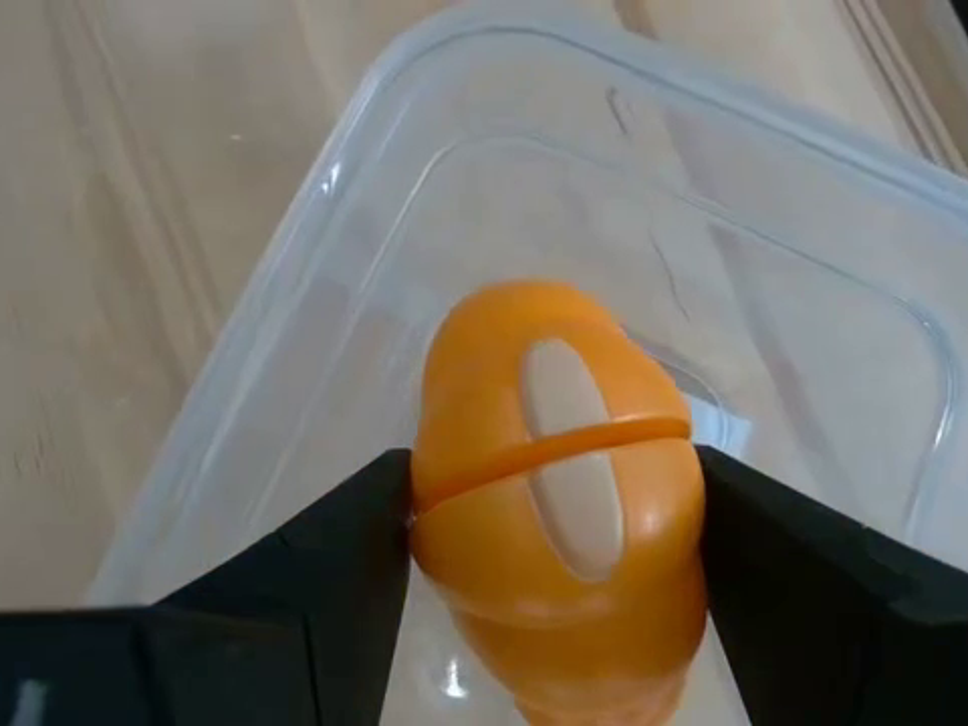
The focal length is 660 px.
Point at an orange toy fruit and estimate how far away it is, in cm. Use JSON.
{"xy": [555, 472], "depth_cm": 8.0}
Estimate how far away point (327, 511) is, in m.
0.08
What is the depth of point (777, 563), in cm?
7.5
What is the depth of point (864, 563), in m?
0.07
